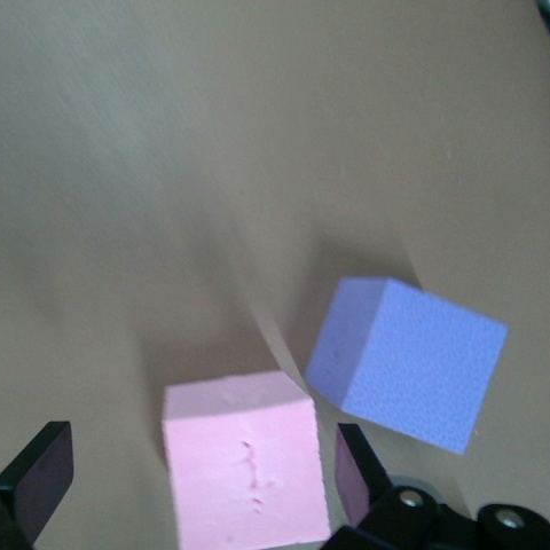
If a detector's box slid from the purple block seen at x=405, y=360 onto the pink block seen at x=242, y=446 by mistake, did it slide right or left?
left

If a cloth is pulled across the picture starting from the left edge, which gets covered first: the pink block seen at x=242, y=446 or the purple block seen at x=405, y=360?
the pink block

